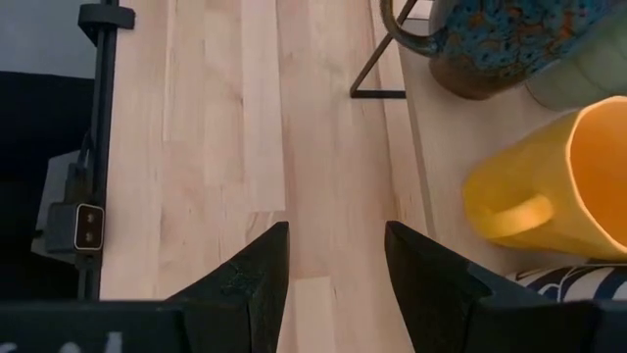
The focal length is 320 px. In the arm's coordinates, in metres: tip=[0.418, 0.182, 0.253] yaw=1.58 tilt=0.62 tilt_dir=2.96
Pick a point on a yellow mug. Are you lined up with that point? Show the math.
Yellow mug: at (545, 191)
Where the gripper would land, going straight down: (288, 250)
Offset right in the picture ~ 0.122 m
Offset up in the picture ~ 0.026 m
Picture right, in the arm's axes = (cos(yaw), sin(yaw)) = (cos(1.58), sin(1.58)) = (-0.009, 1.000)
Picture up, in the arm's axes = (-sin(yaw), cos(yaw)) = (-1.000, -0.009)
Move = offset right * picture right + offset up * picture up = 0.122 * (-0.009, 1.000) + 0.026 * (-1.000, -0.009) = (-0.027, 0.122) m
Target = tip + move = (0.418, 0.182) + (-0.027, 0.122) = (0.391, 0.304) m
Distance to move = sqrt((-0.027)**2 + 0.122**2) = 0.125 m
Lined up (within 0.02 m)? 0.125 >= 0.02, so no
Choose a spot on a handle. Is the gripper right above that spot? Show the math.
Handle: at (521, 219)
Where the gripper would land, going straight down: (288, 250)
Offset right in the picture ~ 0.108 m
Offset up in the picture ~ 0.011 m
Picture right, in the arm's axes = (cos(yaw), sin(yaw)) = (cos(1.58), sin(1.58)) = (-0.009, 1.000)
Picture up, in the arm's axes = (-sin(yaw), cos(yaw)) = (-1.000, -0.009)
Move = offset right * picture right + offset up * picture up = 0.108 * (-0.009, 1.000) + 0.011 * (-1.000, -0.009) = (-0.012, 0.108) m
Target = tip + move = (0.418, 0.182) + (-0.012, 0.108) = (0.406, 0.290) m
Distance to move = sqrt((-0.012)**2 + 0.108**2) = 0.109 m
Lined up (within 0.02 m)? 0.109 >= 0.02, so no
